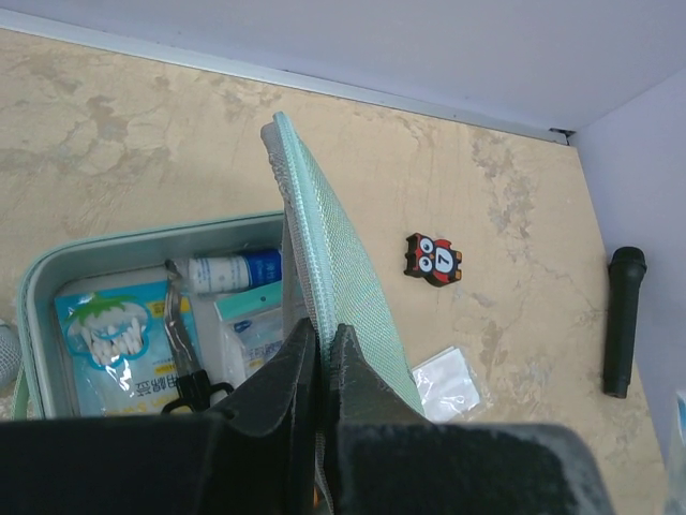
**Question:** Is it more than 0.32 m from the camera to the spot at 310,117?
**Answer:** Yes

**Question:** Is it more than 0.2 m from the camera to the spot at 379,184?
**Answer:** Yes

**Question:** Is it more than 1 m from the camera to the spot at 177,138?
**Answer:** No

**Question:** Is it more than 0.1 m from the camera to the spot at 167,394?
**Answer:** Yes

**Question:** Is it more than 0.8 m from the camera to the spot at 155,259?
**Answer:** No

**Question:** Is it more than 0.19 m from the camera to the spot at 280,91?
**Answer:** Yes

